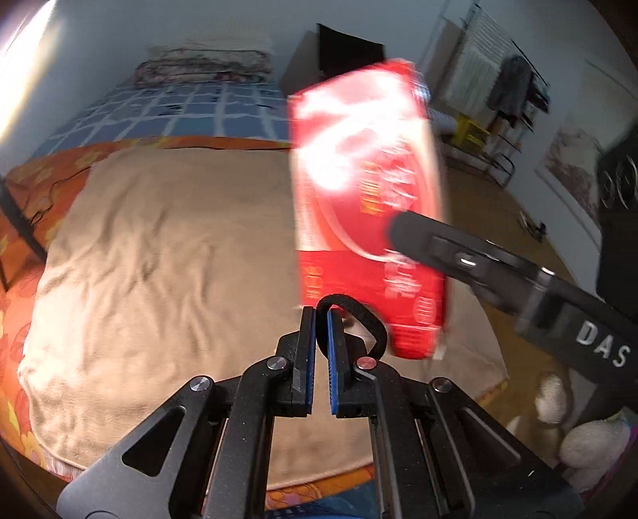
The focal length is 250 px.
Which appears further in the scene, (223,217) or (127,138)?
(127,138)

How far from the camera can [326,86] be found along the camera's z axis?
12.0 cm

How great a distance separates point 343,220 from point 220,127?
24.89 inches

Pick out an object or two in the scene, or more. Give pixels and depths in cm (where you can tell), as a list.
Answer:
- red box (367, 199): 11.5 cm
- black hair tie (369, 319)
- blanket (160, 259): 24.4 cm

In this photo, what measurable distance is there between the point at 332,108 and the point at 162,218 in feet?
0.894

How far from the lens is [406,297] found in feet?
0.354

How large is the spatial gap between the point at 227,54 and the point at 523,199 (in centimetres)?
297.1

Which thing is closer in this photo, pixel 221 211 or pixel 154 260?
pixel 154 260

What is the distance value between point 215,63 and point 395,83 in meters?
1.280

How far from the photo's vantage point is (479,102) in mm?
1420

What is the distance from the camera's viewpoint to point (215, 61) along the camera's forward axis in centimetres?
85.7

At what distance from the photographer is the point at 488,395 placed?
26.4 cm

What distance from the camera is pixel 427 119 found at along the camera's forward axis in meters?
0.096

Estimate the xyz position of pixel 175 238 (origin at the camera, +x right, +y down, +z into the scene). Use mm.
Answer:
(-180, -17, 269)

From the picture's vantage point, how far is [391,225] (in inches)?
4.11

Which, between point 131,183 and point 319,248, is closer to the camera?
point 319,248

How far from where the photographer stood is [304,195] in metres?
0.136

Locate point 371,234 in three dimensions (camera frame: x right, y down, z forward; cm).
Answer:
(2.5, -0.9, 11.6)
